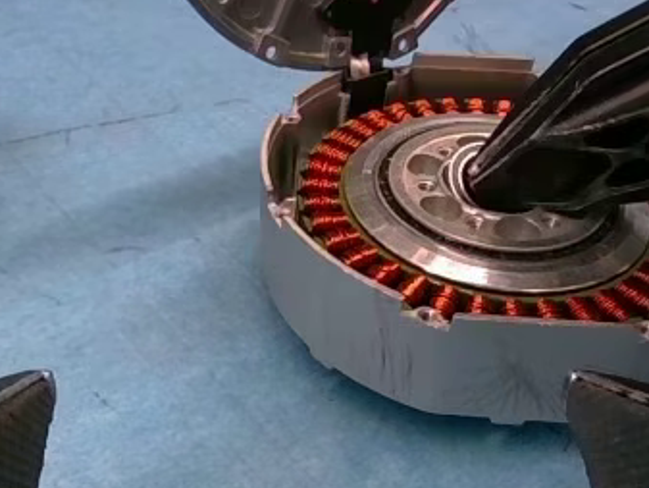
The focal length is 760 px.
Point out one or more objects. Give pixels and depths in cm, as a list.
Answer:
- round silver metal motor housing [505, 280]: 13.7 cm

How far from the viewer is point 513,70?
19.0 centimetres

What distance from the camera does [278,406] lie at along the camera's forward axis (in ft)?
0.472

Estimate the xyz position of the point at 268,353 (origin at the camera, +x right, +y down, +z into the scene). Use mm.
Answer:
(-12, 23, 155)

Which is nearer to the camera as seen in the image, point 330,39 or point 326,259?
point 326,259

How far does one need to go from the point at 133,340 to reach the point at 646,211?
105 mm

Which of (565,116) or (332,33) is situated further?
(332,33)

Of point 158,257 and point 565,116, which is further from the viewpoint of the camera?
point 158,257

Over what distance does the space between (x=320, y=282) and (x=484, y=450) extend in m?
0.044

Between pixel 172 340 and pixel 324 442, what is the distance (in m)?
0.040

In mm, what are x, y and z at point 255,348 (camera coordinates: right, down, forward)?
(-15, 22, 156)

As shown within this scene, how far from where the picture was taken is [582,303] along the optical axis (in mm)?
135

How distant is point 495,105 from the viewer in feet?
0.617

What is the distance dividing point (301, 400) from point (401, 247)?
0.035 meters

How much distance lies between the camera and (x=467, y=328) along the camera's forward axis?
0.393 feet

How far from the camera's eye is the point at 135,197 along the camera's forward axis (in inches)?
7.65

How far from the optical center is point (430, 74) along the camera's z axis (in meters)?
0.190

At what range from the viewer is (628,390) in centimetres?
8.9
